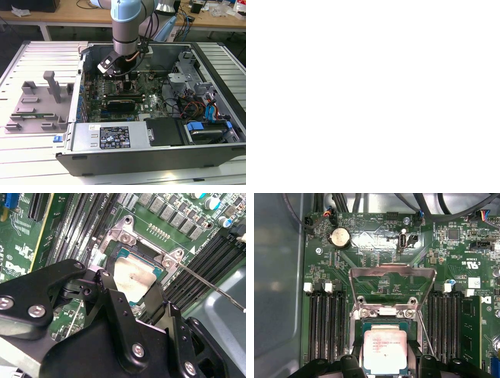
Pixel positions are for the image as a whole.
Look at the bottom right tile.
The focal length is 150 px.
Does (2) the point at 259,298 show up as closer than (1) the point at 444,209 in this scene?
Yes

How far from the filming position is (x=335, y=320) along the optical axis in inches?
6.36

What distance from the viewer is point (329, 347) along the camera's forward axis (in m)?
0.160

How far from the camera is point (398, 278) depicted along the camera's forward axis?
165 millimetres

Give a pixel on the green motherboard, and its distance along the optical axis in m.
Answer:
[369,284], 0.164 m

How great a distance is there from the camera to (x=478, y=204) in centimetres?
15.6

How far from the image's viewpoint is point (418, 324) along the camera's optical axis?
0.161 metres

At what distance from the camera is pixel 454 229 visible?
167 mm

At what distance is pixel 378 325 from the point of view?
0.502 ft

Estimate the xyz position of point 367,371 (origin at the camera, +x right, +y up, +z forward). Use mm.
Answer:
(-9, -82, 147)

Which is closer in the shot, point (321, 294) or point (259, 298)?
point (259, 298)

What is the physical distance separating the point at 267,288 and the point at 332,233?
83mm

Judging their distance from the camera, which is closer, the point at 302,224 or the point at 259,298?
the point at 259,298

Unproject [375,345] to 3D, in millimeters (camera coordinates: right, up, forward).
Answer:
(-2, -56, 146)

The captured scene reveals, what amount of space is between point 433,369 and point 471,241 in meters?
0.143

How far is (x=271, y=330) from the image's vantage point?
0.121m

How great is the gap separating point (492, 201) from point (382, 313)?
186 mm

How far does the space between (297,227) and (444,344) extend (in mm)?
196
